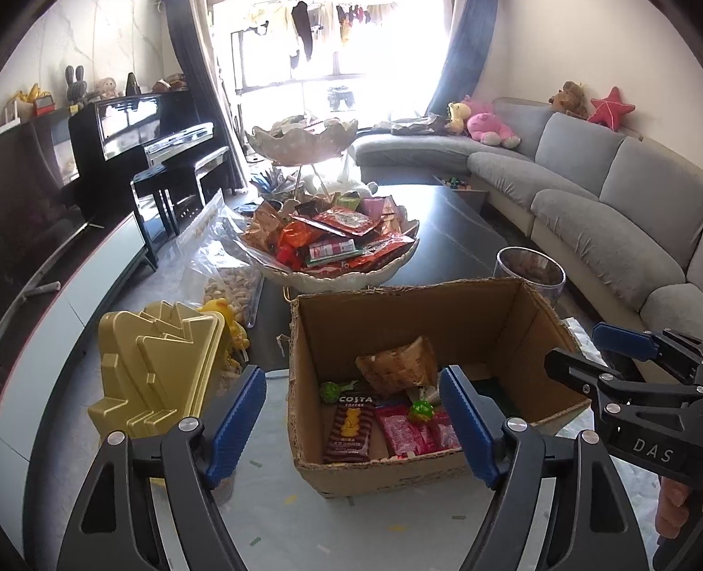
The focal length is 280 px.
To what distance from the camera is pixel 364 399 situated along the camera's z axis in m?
0.29

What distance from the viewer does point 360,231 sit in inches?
16.86

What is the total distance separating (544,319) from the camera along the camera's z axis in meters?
0.22

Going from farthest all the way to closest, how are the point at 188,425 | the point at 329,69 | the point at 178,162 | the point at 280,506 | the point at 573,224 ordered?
the point at 329,69
the point at 178,162
the point at 573,224
the point at 280,506
the point at 188,425

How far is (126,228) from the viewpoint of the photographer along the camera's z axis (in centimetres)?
106.1

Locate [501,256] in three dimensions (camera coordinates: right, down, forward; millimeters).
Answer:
(192, -39, 320)

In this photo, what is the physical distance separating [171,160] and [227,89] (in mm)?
2158

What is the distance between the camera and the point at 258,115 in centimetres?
325.7

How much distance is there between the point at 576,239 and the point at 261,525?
3.848ft

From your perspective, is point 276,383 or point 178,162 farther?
point 178,162

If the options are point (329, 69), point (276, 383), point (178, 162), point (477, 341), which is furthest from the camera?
point (329, 69)

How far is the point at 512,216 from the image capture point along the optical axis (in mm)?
1244

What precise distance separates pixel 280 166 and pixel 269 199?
0.31m

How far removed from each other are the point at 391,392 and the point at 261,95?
416.8 centimetres

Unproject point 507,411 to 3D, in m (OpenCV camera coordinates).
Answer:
(0.180, 0.144, 0.262)

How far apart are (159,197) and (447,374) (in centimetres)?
205.3

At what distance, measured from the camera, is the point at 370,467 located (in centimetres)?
12.8

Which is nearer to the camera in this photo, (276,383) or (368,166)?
(276,383)

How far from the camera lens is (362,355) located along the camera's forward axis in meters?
0.29

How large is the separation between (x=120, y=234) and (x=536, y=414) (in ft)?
5.26

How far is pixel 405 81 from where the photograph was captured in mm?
3012

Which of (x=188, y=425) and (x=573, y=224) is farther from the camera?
(x=573, y=224)

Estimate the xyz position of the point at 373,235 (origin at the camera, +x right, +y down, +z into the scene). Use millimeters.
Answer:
(35, -81, 446)
